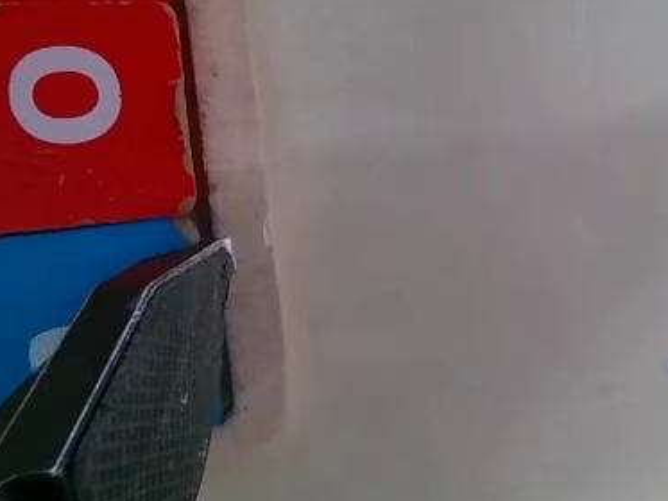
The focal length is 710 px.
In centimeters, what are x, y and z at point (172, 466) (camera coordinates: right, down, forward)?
(-1.7, 2.3, 7.8)

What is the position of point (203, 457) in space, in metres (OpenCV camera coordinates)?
(-0.016, 0.026, 0.089)

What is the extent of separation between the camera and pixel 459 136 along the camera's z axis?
11.8cm

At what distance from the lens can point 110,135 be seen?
100 millimetres

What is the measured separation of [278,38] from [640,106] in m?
0.07

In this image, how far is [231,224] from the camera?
107 mm

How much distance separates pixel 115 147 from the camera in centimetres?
10.0

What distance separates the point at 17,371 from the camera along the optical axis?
97 mm

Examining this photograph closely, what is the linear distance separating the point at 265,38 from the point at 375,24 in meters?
0.02

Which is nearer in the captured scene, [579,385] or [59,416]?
[59,416]

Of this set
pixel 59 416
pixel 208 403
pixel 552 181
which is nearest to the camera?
pixel 59 416

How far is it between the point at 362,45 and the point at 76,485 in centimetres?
8.0

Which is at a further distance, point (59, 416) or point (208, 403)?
point (208, 403)

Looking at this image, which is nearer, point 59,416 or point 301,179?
point 59,416

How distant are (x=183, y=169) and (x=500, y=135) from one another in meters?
0.05

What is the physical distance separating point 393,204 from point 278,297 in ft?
0.08

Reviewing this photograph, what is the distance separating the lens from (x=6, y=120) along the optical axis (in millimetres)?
97

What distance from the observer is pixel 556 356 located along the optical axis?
0.401 feet

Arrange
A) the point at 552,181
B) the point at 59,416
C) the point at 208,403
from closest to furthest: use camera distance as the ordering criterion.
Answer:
1. the point at 59,416
2. the point at 208,403
3. the point at 552,181

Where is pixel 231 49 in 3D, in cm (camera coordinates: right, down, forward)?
(-1.5, -3.1, 10.7)

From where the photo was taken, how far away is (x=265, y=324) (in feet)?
0.36

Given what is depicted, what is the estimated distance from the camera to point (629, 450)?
125 mm
